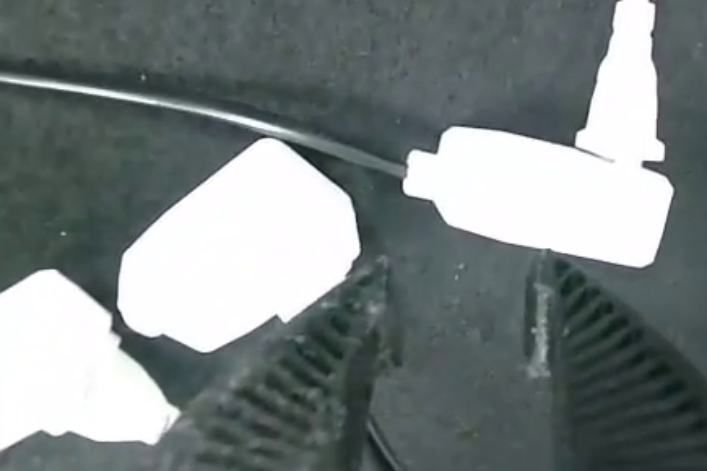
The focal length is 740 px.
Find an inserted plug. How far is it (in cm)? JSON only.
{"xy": [628, 83], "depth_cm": 16.4}
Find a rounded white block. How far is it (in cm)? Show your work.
Pixel: (238, 237)
Edge pixels: (141, 334), (334, 182)
Size in pixels = √((334 − 141)² + (334 − 182)²) = 246 px
Physical size ≈ 5.8 cm
Distance = focal length × physical size / size in pixels = 740 × 5.8 / 246 = 17.4 cm
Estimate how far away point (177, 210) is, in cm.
16.8
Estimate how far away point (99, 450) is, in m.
0.196
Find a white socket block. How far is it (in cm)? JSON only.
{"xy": [546, 197], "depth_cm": 16.0}
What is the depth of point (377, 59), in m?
0.169
